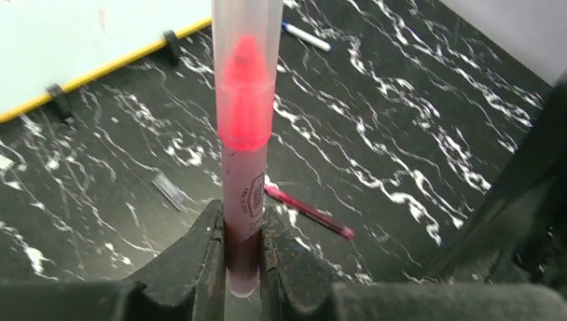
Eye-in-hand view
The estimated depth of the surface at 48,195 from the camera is 39.1 centimeters.
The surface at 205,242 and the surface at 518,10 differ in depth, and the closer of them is the surface at 205,242.
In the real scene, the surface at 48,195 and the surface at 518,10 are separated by 75.4 centimeters, point to point.
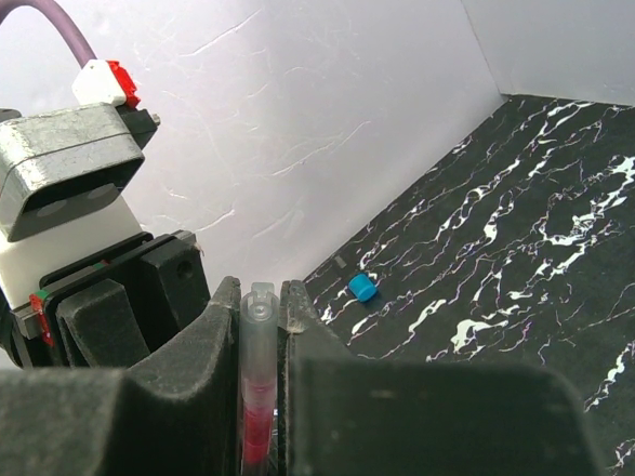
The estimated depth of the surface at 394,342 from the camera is 51.6 centimeters.
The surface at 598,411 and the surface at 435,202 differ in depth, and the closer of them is the surface at 598,411.
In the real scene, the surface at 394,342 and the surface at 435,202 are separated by 22.2 centimeters, point to point.
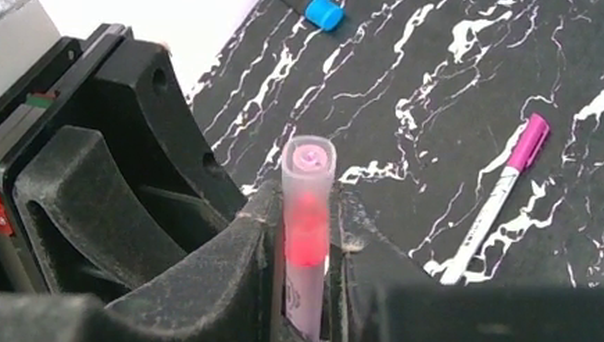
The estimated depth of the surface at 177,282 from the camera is 8.8 centimeters.
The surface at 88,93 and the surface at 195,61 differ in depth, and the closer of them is the surface at 88,93.
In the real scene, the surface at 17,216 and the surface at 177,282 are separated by 7.0 centimeters, point to point.
